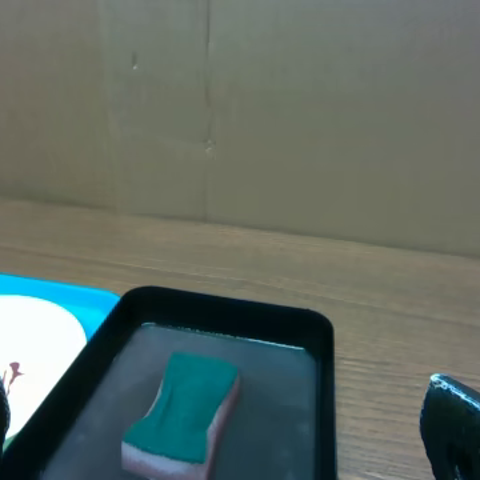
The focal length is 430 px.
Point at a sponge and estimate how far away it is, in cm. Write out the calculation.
Position in the image: (170, 442)
Edges: (151, 407), (220, 432)
Apparent size = sqrt((220 - 151)**2 + (432 - 407)**2) = 73 px
Real size ~ 4.9 cm
Depth = focal length * real size / apparent size = 430 * 4.9 / 73 = 28.9 cm
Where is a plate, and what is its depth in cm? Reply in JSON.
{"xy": [12, 335], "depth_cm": 38.3}
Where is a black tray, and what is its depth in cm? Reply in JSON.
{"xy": [170, 314], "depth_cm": 40.9}
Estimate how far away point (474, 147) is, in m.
0.509
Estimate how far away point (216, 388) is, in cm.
30.7
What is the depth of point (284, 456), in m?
0.288
